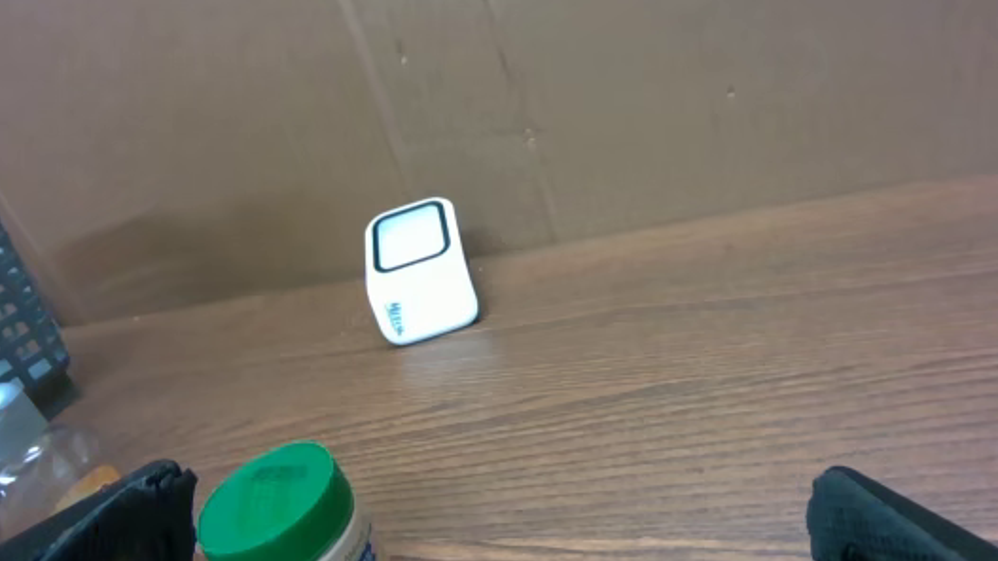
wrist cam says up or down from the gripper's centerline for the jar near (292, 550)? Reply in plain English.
Should be down.
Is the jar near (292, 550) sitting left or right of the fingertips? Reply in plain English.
left
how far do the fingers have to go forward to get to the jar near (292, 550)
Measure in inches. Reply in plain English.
Something like 4.4 inches.
